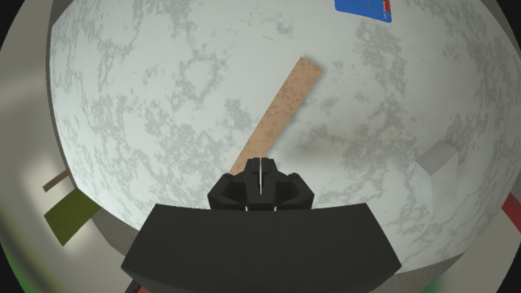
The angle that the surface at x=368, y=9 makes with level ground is 0 degrees.
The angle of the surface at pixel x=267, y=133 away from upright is 90 degrees.
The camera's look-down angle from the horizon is 64 degrees.
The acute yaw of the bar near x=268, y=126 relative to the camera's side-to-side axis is 60 degrees.
